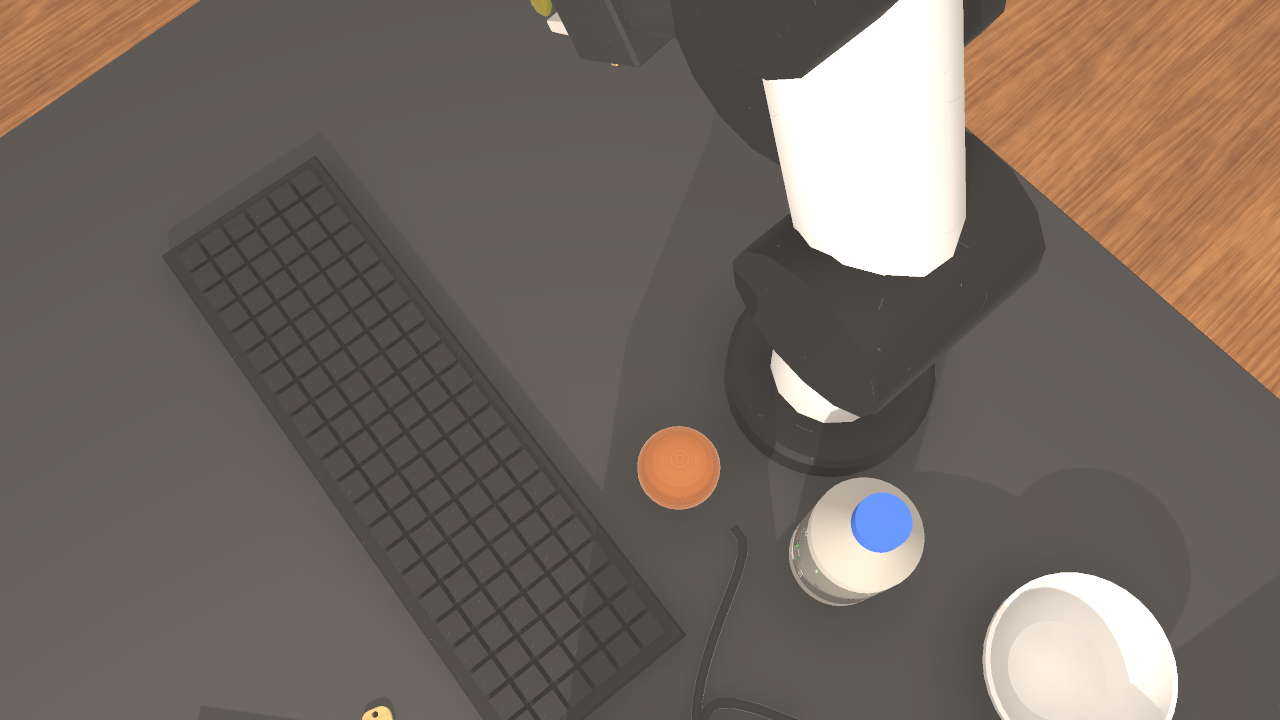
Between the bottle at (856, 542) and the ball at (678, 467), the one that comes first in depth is the bottle.
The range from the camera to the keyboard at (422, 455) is 68.2 centimeters.
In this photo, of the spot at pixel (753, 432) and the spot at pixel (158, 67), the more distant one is the spot at pixel (158, 67).
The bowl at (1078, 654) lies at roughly 64.8 centimeters from the camera.
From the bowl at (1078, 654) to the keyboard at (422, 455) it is 44.0 centimeters.
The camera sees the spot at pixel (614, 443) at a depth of 69.8 centimeters.
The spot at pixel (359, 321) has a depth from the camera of 71.2 centimeters.
